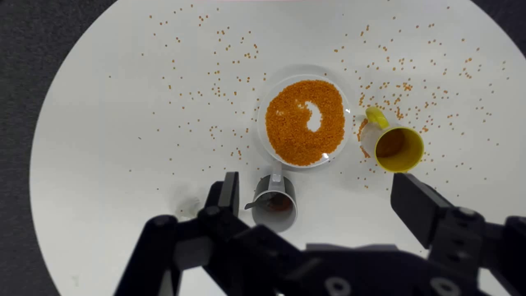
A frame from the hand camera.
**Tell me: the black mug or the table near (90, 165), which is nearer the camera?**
black mug

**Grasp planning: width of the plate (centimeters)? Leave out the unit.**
18.9

